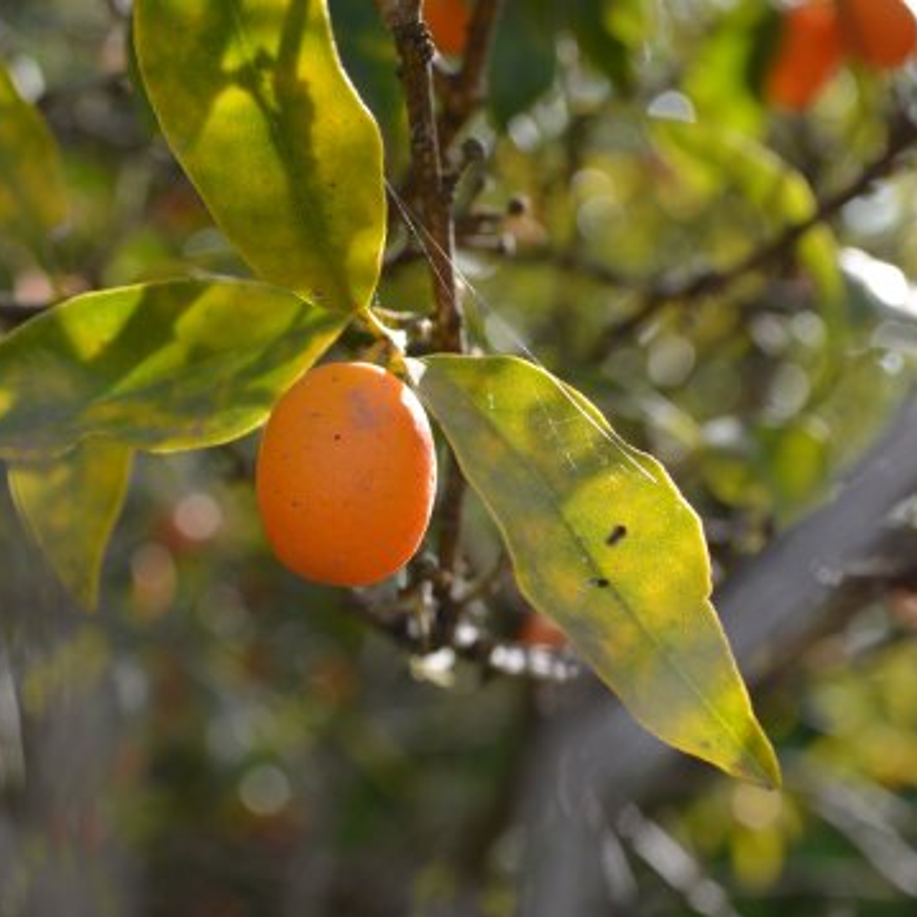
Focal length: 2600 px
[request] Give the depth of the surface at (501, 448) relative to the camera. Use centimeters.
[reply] Approximately 37 centimeters
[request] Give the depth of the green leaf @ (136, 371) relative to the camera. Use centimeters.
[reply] Approximately 38 centimeters
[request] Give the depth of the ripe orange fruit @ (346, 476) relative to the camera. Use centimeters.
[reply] Approximately 36 centimeters
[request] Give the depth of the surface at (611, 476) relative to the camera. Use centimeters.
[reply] Approximately 37 centimeters
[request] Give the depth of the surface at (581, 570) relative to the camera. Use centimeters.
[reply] Approximately 37 centimeters
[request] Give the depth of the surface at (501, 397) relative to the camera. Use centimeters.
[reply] Approximately 37 centimeters
